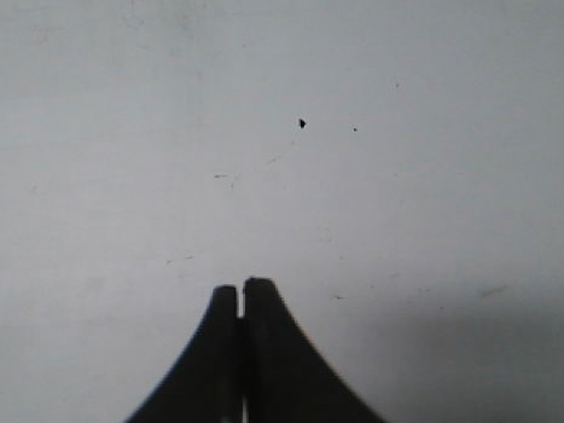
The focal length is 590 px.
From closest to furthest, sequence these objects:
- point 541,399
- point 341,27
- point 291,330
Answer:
1. point 291,330
2. point 541,399
3. point 341,27

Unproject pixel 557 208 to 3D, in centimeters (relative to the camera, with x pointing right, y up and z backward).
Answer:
(15.3, 0.2, -34.8)

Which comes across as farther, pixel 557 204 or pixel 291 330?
pixel 557 204

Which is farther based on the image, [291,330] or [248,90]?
[248,90]

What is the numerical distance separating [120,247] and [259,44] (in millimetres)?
147

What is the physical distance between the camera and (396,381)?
0.331 metres

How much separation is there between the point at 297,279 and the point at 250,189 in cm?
5.8

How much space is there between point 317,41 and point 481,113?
105 millimetres

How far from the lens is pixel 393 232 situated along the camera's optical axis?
13.48 inches

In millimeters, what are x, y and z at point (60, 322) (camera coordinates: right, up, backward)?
(-122, -61, -328)

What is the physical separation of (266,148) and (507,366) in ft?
0.574

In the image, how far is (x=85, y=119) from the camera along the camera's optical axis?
345 millimetres

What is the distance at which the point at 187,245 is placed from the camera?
0.337m

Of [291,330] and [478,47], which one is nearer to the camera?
[291,330]

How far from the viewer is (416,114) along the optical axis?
353mm

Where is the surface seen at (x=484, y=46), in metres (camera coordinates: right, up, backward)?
(0.120, 0.099, -0.360)

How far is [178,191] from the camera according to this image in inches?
13.43

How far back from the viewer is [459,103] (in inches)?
13.96

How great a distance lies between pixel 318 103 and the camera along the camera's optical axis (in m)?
0.352

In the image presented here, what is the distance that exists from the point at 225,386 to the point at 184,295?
0.255m

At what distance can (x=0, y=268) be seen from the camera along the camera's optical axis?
1.084 feet

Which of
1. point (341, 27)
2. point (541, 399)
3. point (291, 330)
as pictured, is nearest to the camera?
point (291, 330)

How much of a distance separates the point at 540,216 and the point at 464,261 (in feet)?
0.164
